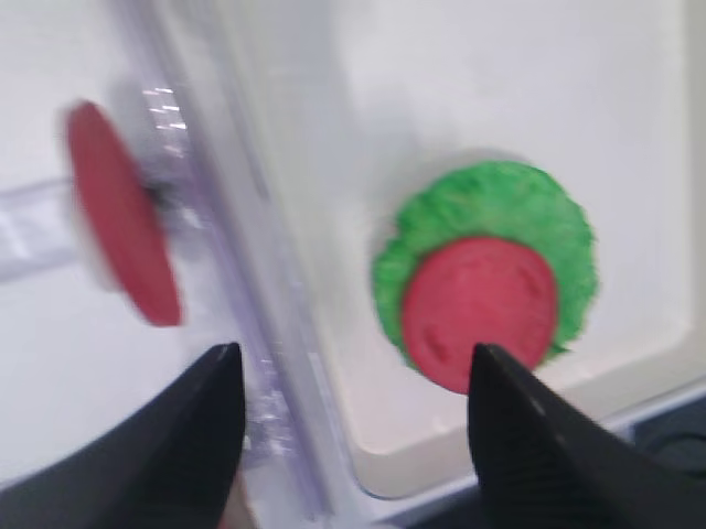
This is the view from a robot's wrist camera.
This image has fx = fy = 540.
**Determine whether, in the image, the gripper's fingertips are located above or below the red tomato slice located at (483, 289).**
Below.

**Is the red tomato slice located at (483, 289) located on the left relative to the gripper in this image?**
Nope.

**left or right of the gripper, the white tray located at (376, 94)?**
right

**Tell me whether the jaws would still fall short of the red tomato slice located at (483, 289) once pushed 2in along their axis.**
Yep.

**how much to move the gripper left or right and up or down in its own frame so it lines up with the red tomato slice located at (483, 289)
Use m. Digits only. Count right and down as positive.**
(0.063, 0.048)

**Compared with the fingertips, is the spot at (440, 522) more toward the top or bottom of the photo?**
Bottom.

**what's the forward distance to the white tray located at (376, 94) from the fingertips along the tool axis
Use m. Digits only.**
0.154

